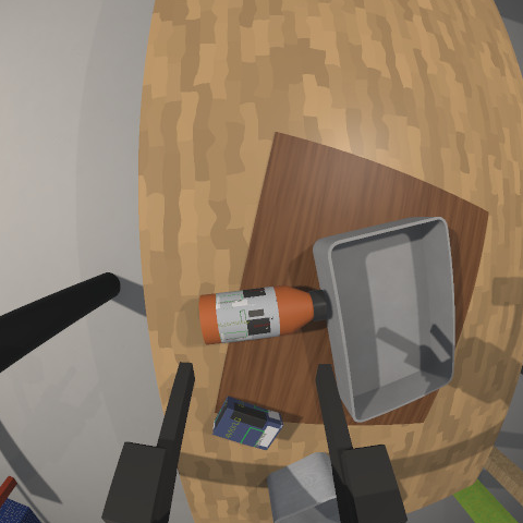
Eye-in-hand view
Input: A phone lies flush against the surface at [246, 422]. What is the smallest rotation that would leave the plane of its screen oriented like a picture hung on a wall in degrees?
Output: 89°
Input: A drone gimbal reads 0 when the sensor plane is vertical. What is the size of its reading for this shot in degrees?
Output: 81°
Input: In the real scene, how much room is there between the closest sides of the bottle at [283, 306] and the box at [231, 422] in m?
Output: 0.078 meters
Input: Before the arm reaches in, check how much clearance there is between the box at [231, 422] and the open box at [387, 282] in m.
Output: 0.074 meters
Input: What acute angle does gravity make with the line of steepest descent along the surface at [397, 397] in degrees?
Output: 0°
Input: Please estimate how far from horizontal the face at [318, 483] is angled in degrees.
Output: 90°
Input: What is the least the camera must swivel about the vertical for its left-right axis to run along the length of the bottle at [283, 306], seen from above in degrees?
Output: 6°
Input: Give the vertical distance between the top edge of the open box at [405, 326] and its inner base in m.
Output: 0.046 meters
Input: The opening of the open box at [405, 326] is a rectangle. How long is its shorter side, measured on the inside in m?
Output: 0.131 meters
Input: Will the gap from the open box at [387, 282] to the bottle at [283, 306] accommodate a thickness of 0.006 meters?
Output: No
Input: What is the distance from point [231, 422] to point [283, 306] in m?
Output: 0.149 meters
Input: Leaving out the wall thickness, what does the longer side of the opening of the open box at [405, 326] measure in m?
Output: 0.195 meters
